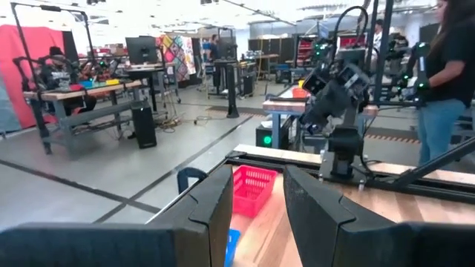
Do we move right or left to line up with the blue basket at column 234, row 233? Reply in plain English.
For the blue basket at column 234, row 233, it's left.
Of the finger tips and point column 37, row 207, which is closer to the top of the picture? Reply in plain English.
The finger tips are closer to the top edge than point column 37, row 207.
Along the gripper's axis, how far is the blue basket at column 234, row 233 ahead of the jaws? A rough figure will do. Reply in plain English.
Estimated 26 centimetres.
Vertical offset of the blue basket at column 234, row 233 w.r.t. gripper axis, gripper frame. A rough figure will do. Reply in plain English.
Moving 27 centimetres down aligns it.
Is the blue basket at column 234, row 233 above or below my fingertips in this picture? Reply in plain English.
In the picture, the blue basket at column 234, row 233 is below the fingertips.
